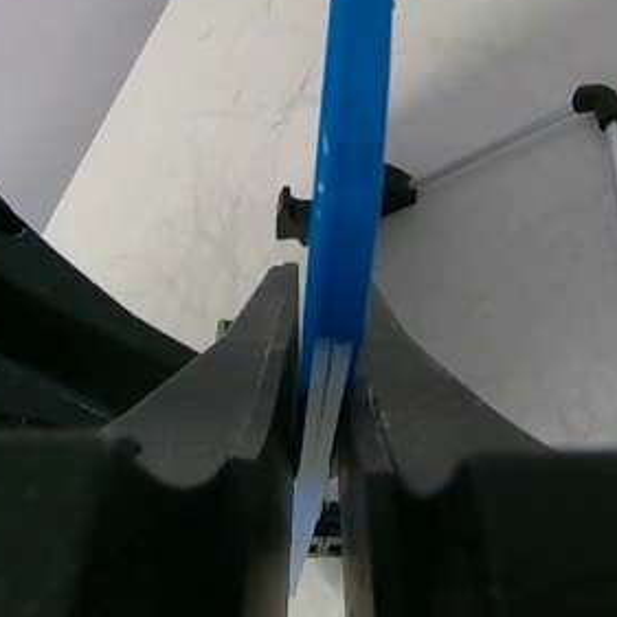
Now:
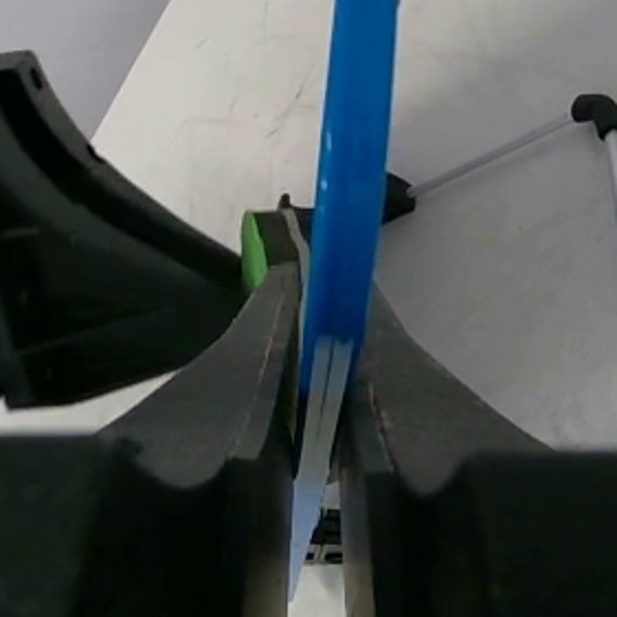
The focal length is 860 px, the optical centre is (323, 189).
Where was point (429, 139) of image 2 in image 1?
[431, 130]
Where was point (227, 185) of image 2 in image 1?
[231, 179]
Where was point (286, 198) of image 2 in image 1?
[287, 191]
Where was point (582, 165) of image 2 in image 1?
[587, 155]
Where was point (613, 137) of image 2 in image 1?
[614, 127]
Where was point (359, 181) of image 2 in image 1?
moved
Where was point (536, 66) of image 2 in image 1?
[540, 55]
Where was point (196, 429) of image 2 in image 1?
on the gripper
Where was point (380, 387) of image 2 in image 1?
on the gripper
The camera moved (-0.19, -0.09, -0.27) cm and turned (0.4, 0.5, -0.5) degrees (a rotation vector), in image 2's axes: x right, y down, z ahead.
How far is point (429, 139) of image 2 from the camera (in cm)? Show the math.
In image 1: (431, 130)
Lens distortion: small
Without the rotation = (431, 130) rotated by (-0.4, -0.5, 0.5) degrees = (424, 137)
Shift in x = 424 − 429 = -5 px, too small to triangulate
Estimated depth ≈ 40.6 cm
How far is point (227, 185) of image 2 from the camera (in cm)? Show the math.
In image 1: (231, 179)
Lens distortion: small
Without the rotation = (231, 179) rotated by (-0.4, -0.5, 0.5) degrees = (223, 184)
Shift in x = 223 − 227 = -4 px, too small to triangulate
Estimated depth ≈ 52.2 cm
